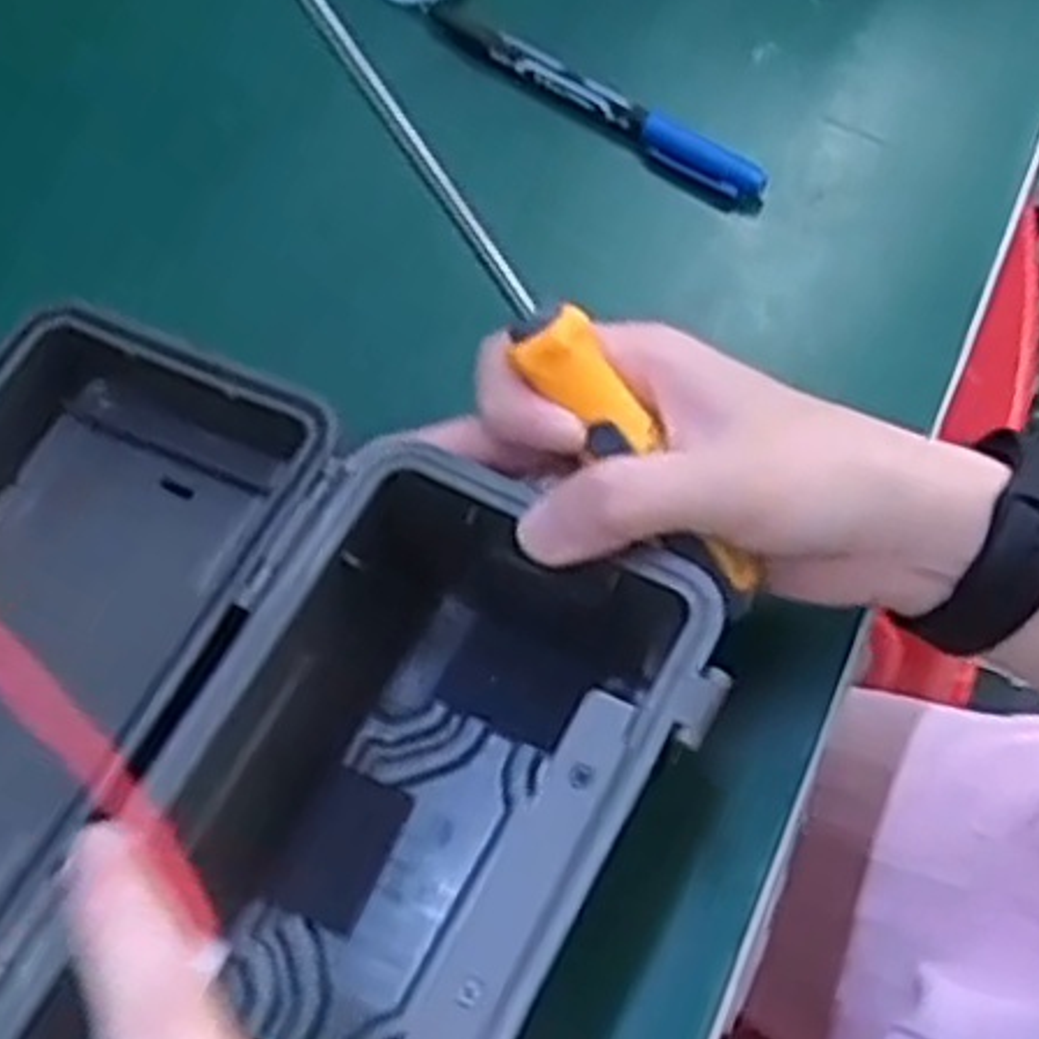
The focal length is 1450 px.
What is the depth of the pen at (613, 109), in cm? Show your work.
Edge pixels: (431, 18), (763, 199)
True size parallel to the image plane ≈ 13.1 cm
Size in pixels = sqrt((763 - 431)^2 + (199 - 18)^2) = 378 px
Distance = focal length * true size / size in pixels = 1450 * 13.1 / 378 = 50.3 cm
